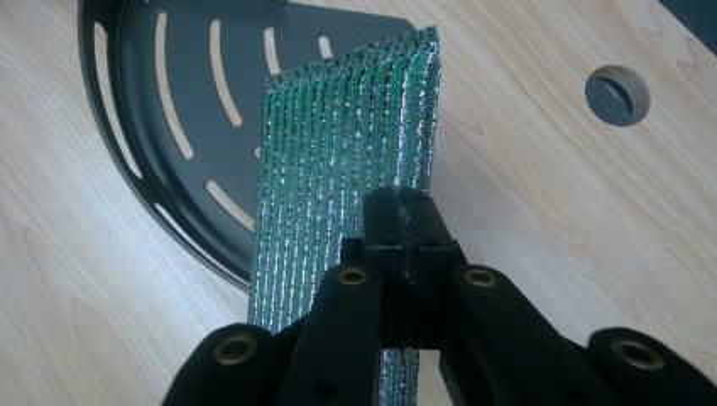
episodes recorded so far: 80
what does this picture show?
a black gripper holding a sparkly green ridged pad above a light wooden table, with a dark slotted corner tray next to it.
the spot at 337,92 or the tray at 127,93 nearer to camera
The spot at 337,92.
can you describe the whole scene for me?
a black gripper reaches in from the bottom and has a flat, glittery green pad with ridges between its jaws. behind the pad is a dark, curved tray with long slots in its base, sitting on a pale wood-grain table. there's a round hole in the tabletop over on the right.
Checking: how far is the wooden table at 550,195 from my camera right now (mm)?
259 millimetres.
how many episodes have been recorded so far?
80 episodes
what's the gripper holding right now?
a shiny green striped sponge or pad
